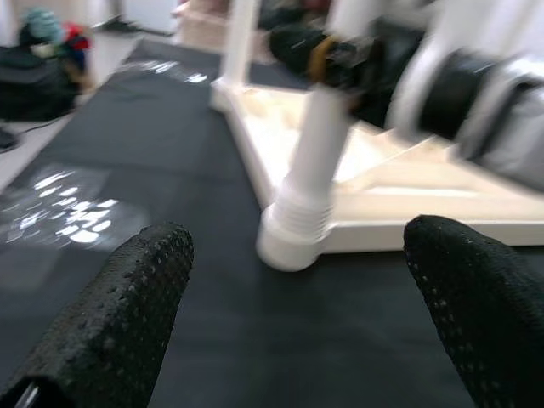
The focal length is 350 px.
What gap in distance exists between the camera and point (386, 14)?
171mm

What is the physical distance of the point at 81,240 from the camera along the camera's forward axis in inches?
9.44

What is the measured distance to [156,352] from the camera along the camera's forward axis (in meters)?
0.071

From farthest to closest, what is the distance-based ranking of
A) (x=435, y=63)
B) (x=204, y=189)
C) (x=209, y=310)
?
1. (x=204, y=189)
2. (x=209, y=310)
3. (x=435, y=63)

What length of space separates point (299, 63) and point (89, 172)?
217 mm

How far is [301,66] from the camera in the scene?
19.8 cm

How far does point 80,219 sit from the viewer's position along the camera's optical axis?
0.256 m

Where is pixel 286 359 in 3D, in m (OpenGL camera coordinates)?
(0.006, -0.091, -0.198)

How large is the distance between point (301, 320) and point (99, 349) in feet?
0.602

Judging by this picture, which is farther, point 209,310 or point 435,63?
point 209,310

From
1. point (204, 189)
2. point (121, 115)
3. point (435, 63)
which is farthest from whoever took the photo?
point (121, 115)

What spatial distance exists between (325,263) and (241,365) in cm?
11.0

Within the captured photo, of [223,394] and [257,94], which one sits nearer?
[223,394]

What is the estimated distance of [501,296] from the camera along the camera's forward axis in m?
0.063

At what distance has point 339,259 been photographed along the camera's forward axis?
11.01 inches

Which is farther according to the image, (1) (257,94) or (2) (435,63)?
(1) (257,94)

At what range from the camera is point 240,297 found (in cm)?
22.9

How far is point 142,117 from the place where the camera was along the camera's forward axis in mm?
420

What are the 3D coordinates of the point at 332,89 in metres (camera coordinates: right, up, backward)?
(0.032, 0.063, -0.191)

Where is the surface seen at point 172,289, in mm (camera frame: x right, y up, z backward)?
(-25, -21, -83)

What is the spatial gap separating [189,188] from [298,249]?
0.131 m

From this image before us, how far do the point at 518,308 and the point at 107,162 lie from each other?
33.8 centimetres
